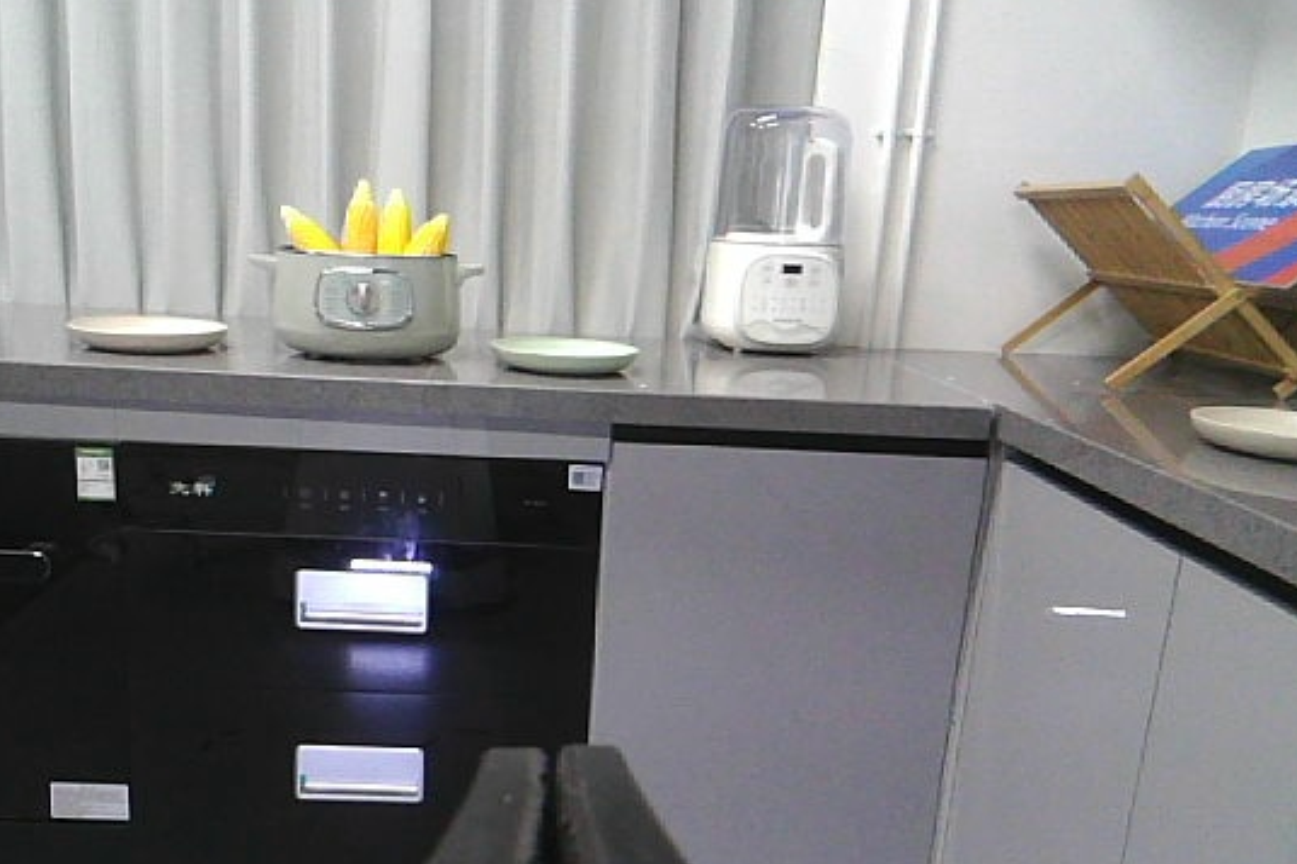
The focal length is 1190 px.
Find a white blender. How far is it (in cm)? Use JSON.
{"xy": [775, 252], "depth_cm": 181.1}
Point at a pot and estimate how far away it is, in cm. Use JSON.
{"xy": [344, 306], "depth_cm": 148.9}
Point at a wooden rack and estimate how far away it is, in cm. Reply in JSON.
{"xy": [1133, 245], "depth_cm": 169.9}
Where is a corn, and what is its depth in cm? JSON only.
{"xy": [306, 233], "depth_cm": 160.8}
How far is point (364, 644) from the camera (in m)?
1.52
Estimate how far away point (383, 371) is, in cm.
148.4
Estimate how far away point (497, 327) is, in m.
2.04
